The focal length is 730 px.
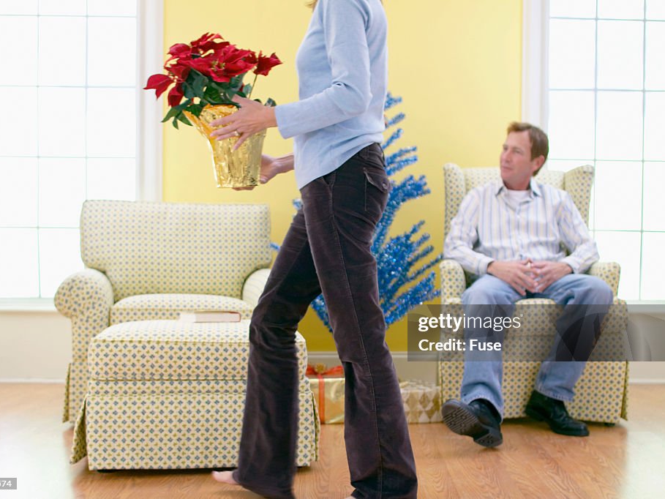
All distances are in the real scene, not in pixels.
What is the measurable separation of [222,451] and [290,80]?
84.3 inches

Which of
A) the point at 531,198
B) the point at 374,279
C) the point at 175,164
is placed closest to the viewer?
the point at 374,279

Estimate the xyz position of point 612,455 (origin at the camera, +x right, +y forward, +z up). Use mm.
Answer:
(909, 2353, -668)

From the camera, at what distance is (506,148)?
10.1ft

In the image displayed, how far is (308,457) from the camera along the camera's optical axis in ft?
7.08

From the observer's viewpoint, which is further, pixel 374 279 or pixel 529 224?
pixel 529 224

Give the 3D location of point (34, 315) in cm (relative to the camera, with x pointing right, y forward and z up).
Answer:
(-148, 361, -33)

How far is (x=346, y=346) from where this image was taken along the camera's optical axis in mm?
1554

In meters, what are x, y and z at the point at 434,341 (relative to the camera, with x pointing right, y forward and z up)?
(0.49, 3.50, -0.44)

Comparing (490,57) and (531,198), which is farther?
(490,57)

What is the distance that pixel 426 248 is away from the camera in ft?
10.7

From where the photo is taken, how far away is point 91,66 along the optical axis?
12.4 ft

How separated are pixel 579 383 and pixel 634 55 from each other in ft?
6.60

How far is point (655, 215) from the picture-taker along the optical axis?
3933mm

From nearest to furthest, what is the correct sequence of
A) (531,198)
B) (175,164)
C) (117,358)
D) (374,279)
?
(374,279), (117,358), (531,198), (175,164)

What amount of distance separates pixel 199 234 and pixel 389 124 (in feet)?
3.18

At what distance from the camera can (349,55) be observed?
1.46m

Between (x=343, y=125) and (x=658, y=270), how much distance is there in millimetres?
2982

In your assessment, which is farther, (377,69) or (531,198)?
(531,198)

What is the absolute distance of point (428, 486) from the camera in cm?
200

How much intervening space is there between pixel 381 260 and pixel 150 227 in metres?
1.04

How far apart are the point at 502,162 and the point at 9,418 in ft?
7.31

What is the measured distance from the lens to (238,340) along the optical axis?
2.12 metres
